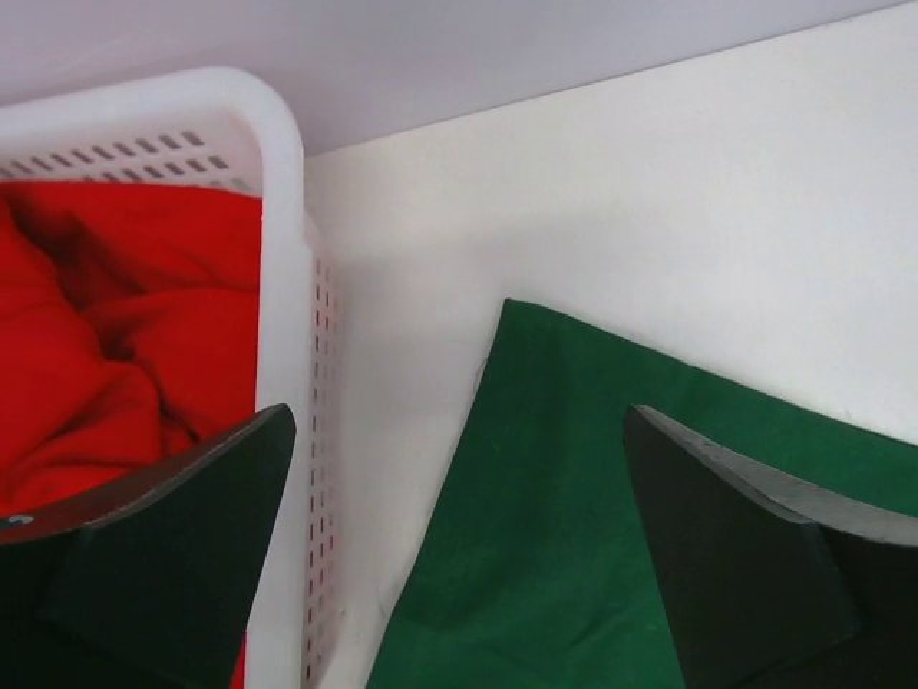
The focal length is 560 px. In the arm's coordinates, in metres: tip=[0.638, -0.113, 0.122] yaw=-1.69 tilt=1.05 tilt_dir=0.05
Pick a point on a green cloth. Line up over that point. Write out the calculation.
Green cloth: pixel (531, 592)
Going straight down, the gripper lands at: (526, 424)
Error right in the picture ~ 0.000 m
Error up in the picture ~ -0.069 m
Picture right, in the arm's axes = (cos(yaw), sin(yaw)) = (cos(-1.69), sin(-1.69)) = (-0.119, -0.993)
Picture up, in the arm's axes = (-sin(yaw), cos(yaw)) = (0.993, -0.119)
Move = error right * picture right + error up * picture up = 0.000 * (-0.119, -0.993) + (-0.069) * (0.993, -0.119) = (-0.069, 0.008) m
New position = tip + move = (0.638, -0.113) + (-0.069, 0.008) = (0.569, -0.105) m
Length of the move = sqrt((-0.069)**2 + 0.008**2) = 0.069 m
Lined up to begin with (within 0.02 m)? 0.069 >= 0.02, so no
